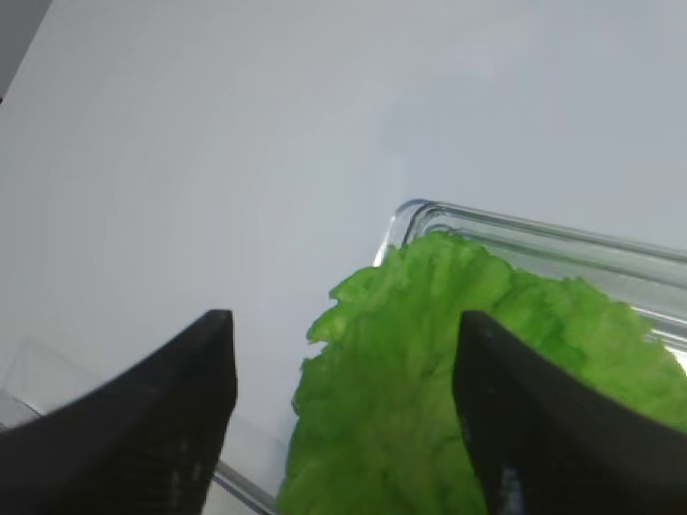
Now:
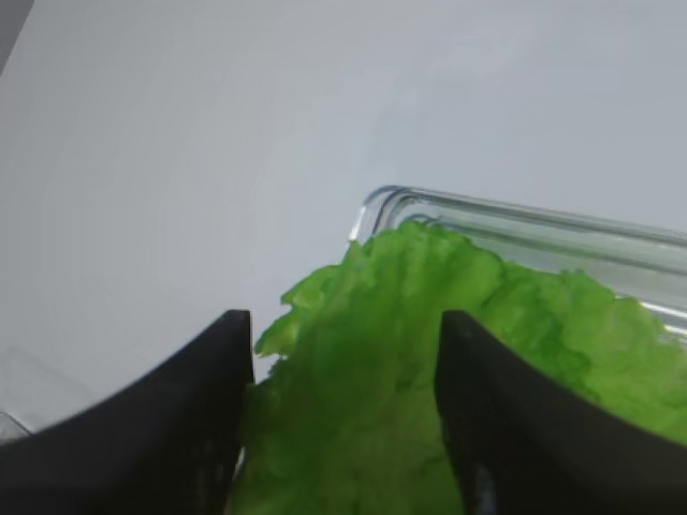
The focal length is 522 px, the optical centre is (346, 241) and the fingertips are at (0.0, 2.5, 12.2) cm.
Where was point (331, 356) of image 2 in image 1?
[371, 343]
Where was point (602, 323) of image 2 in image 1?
[598, 324]
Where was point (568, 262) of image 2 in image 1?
[570, 270]
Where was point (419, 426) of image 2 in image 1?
[439, 409]
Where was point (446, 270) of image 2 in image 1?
[466, 274]
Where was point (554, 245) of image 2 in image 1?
[558, 255]
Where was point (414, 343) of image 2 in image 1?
[437, 338]
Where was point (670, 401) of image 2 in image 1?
[653, 391]
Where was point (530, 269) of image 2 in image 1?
[537, 276]
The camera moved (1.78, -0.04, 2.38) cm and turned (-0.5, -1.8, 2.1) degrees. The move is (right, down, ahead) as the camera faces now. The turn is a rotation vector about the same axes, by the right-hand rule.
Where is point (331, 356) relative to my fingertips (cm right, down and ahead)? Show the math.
Match in image 1: (371, 343)
Lens distortion: small
Corrected for the turn = (371, 343) rotated by (0.5, 1.8, -2.1) degrees = (391, 337)
Parallax in x = 391 - 331 = 60 px
Pixels from centre = 391 - 346 = 45 px
Depth = (focal length * move right - pixels from centre * move ahead) / parallax = (522 * 1.78 - 45 * 2.38) / 60 = (929.16 - 107.1) / 60 = 822.06 / 60 = 13.7 cm
Right of the camera = (x - centre x) * depth / focal length = (331 - 346) * 13.7 / 522 = -0.4 cm
Down from the camera = (y - centre y) * depth / focal length = (356 - 241) * 13.7 / 522 = 3.0 cm
From the fingertips = (right, down, depth) - fingertips = (-0.4, 3.0, 13.7) - (0.0, 2.5, 12.2) = (-0.4, 0.5, 1.5) cm
Would the fingertips close on that exact spot? maybe
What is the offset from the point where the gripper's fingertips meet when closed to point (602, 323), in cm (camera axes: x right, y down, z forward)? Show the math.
Match in image 1: (598, 324)
Lens distortion: small
Corrected for the turn = (598, 324) rotated by (0.5, 1.8, -2.1) degrees = (621, 311)
Parallax in x = 621 - 602 = 19 px
Pixels from centre = 621 - 346 = 275 px
Depth = (focal length * move right - pixels from centre * move ahead) / parallax = (522 * 1.78 - 275 * 2.38) / 19 = (929.16 - 654.5) / 19 = 274.66 / 19 = 14.5 cm
Right of the camera = (x - centre x) * depth / focal length = (602 - 346) * 14.5 / 522 = 7.1 cm
Down from the camera = (y - centre y) * depth / focal length = (323 - 241) * 14.5 / 522 = 2.3 cm
From the fingertips = (right, down, depth) - fingertips = (7.1, 2.3, 14.5) - (0.0, 2.5, 12.2) = (7.1, -0.2, 2.3) cm
Would the fingertips close on that exact spot? no
